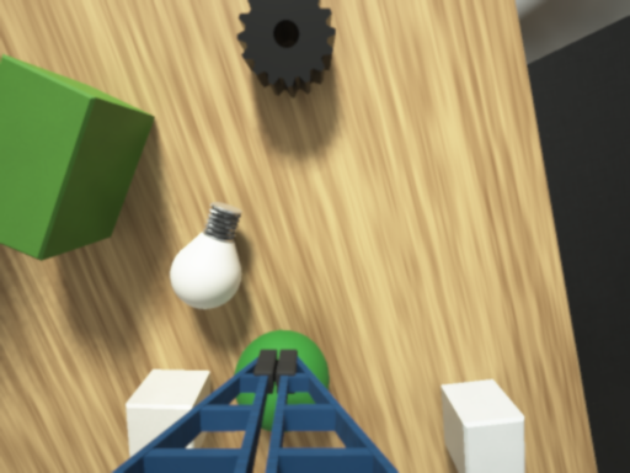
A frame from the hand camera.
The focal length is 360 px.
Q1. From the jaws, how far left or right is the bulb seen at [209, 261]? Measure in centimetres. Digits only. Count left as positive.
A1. +3.1

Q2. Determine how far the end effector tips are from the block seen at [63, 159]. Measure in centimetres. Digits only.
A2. 9.7

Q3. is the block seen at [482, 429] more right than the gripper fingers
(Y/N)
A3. Y

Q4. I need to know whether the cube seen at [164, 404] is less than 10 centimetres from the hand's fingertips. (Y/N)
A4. Y

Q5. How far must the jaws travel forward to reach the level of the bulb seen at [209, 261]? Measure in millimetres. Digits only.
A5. 37

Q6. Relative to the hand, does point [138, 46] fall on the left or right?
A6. left

